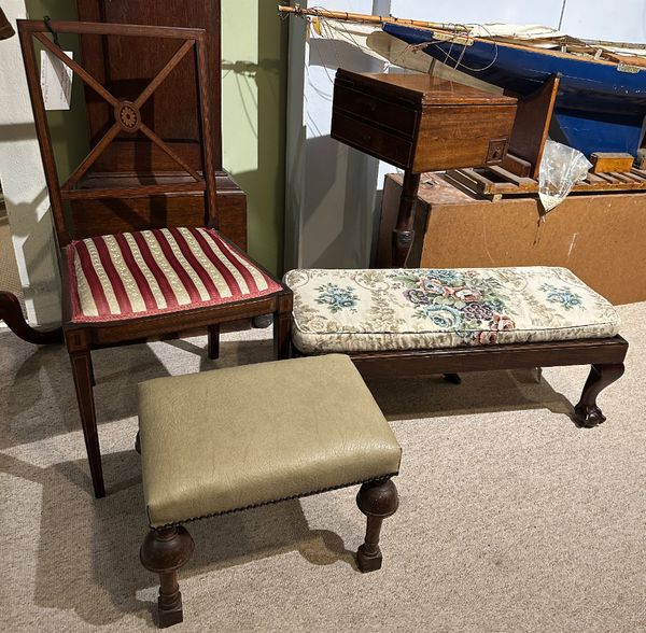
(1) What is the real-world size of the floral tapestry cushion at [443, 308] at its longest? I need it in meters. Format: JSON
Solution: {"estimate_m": 0.72}
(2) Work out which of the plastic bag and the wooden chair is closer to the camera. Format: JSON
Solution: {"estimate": "wooden chair"}
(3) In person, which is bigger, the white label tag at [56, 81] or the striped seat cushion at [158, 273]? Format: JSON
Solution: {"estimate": "striped seat cushion"}
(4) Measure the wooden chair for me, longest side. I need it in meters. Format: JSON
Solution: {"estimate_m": 0.97}
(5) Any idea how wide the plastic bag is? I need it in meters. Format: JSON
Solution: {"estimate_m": 0.12}
